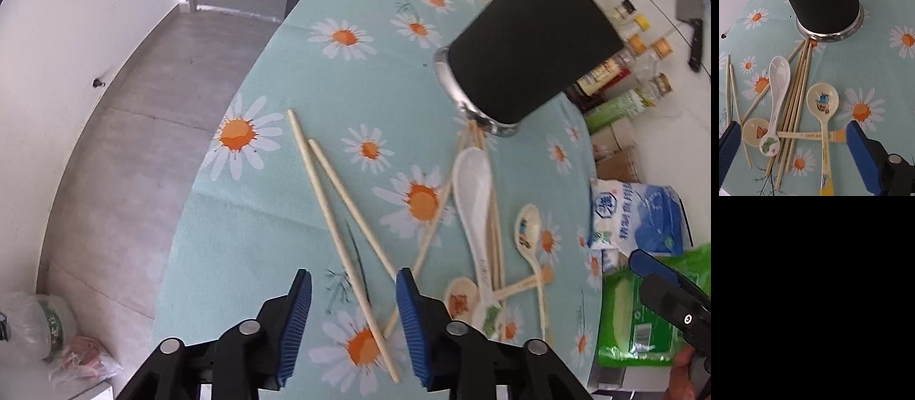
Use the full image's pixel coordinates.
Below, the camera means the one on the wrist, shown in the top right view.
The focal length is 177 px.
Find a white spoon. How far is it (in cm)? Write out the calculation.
Location: (778, 90)
Opposite edges: (769, 157), (781, 56)
Size in pixels = √((781 − 769)² + (157 − 56)²) = 102 px
Physical size ≈ 14.3 cm
Depth = focal length × physical size / size in pixels = 177 × 14.3 / 102 = 24.8 cm
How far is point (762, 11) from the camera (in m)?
0.357
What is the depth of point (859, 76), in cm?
23.1
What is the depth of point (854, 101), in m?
0.222
